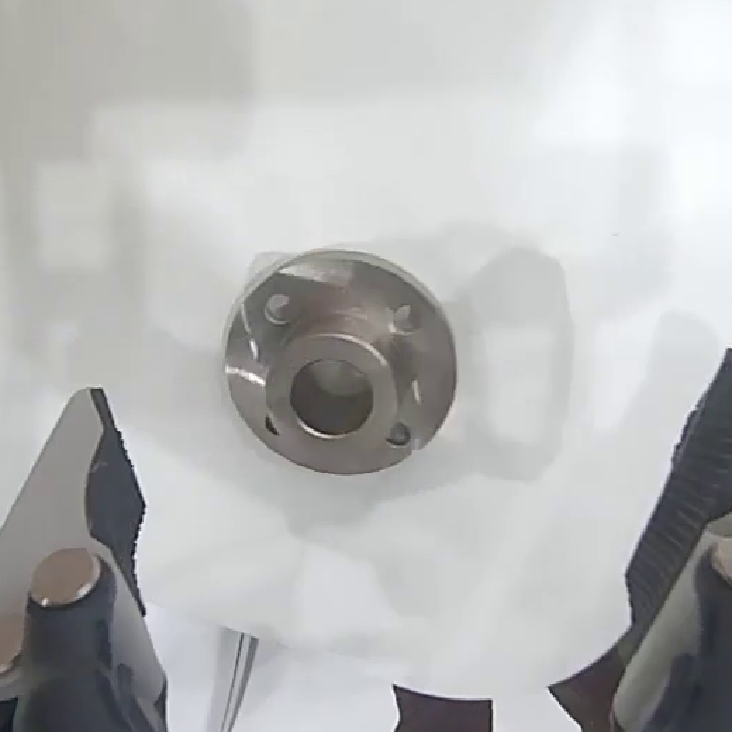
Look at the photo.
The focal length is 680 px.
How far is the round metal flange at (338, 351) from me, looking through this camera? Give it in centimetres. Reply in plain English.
From where the picture was taken, the round metal flange at (338, 351) is about 15.1 centimeters away.
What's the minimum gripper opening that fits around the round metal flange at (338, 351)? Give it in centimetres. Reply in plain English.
The width of the round metal flange at (338, 351) is 5.5 centimeters.
